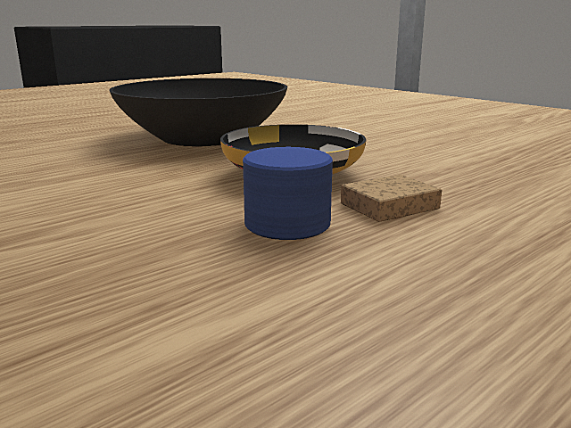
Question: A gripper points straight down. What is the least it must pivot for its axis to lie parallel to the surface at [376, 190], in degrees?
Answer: 90

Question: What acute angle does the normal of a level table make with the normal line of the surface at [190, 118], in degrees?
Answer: 52

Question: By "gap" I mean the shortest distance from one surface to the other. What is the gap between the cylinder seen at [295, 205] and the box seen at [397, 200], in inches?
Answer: 1

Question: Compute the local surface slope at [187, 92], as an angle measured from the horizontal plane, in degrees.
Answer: 56

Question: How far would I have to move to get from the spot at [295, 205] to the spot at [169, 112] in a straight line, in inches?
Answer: 9

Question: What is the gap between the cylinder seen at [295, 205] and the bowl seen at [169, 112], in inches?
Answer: 6

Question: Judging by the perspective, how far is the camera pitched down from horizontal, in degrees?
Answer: 20

